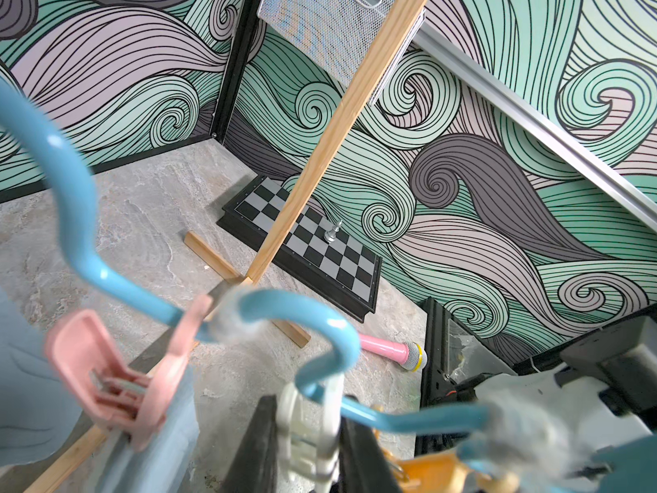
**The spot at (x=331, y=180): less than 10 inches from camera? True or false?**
false

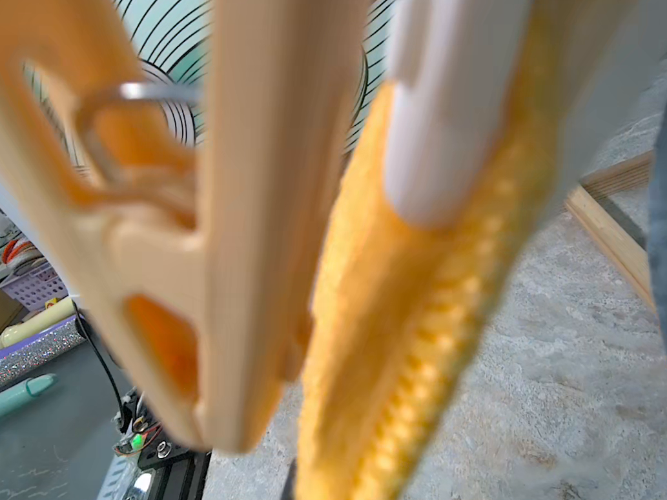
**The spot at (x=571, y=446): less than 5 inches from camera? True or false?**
false

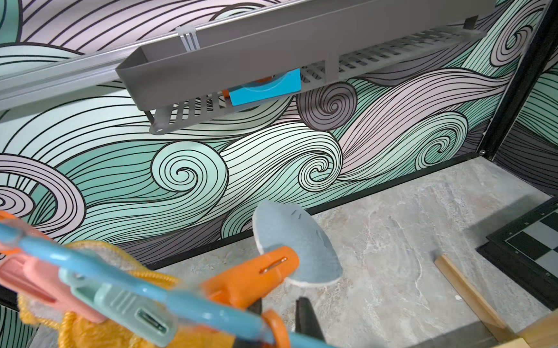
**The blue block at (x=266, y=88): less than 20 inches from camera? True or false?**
true

